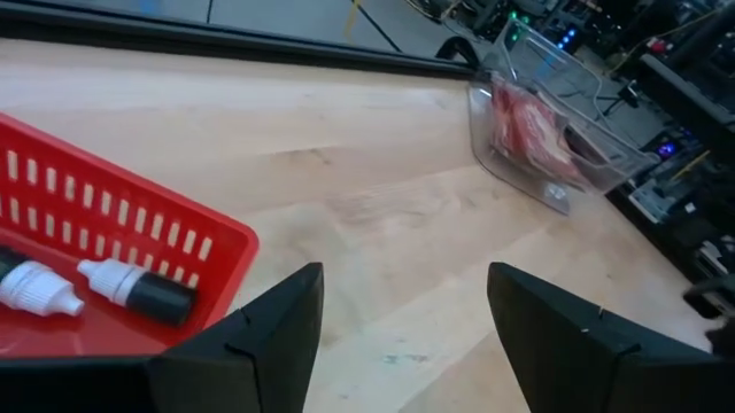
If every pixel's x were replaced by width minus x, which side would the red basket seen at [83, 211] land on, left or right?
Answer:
Right
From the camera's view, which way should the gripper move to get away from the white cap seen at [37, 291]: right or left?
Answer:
Right
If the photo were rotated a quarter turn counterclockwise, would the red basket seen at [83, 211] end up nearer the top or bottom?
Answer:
Bottom
